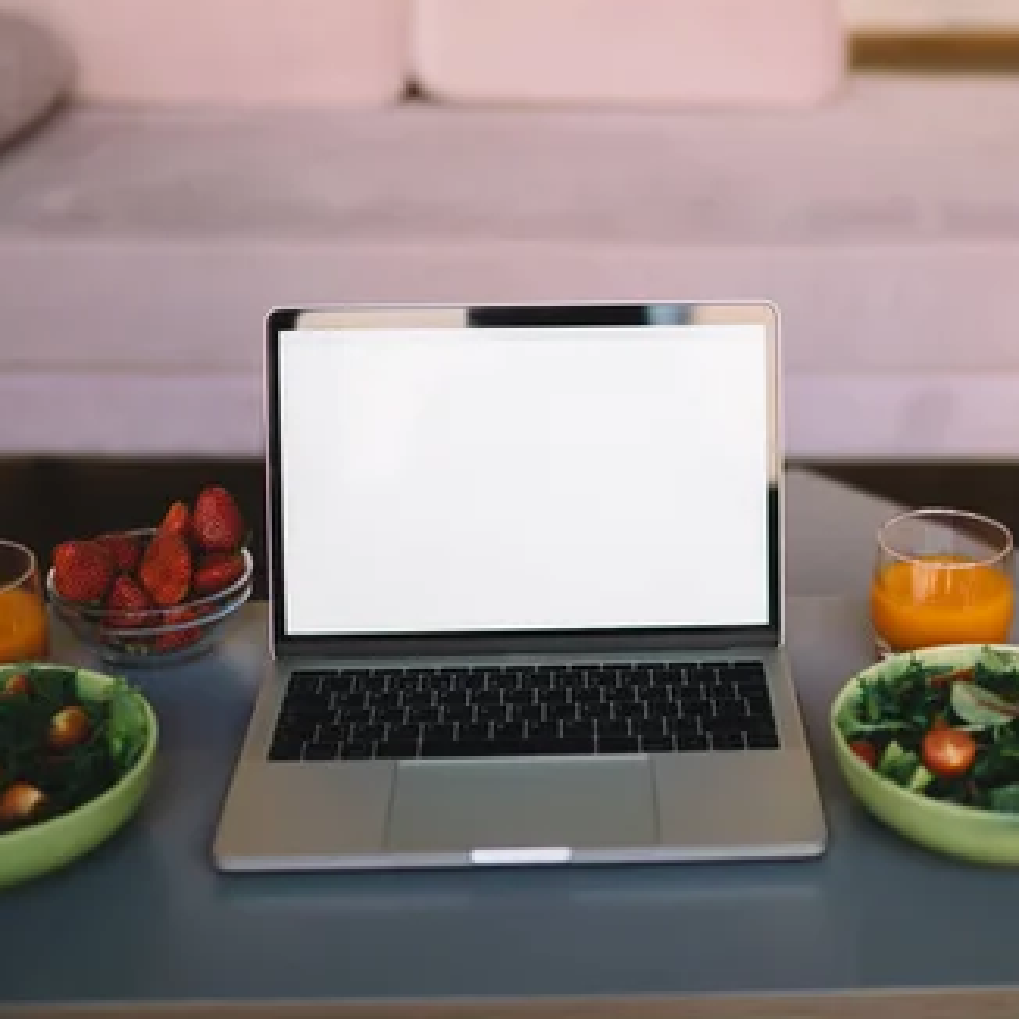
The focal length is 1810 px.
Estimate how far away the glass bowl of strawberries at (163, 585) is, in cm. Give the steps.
Opposite edges: (64, 622), (251, 552)
Real span ≈ 13.0 cm
Span in pixels = √((251 - 64)² + (622 - 552)²) = 200 px
Distance from the camera = focal length · real span / span in pixels = 1810 · 13.0 / 200 = 117.7 cm
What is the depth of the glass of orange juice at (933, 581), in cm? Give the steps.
Opposite edges: (940, 507), (940, 645)
Real span ≈ 9.0 cm
Span in pixels = 645 - 507 = 138 px
Distance from the camera = focal length · real span / span in pixels = 1810 · 9.0 / 138 = 118.0 cm
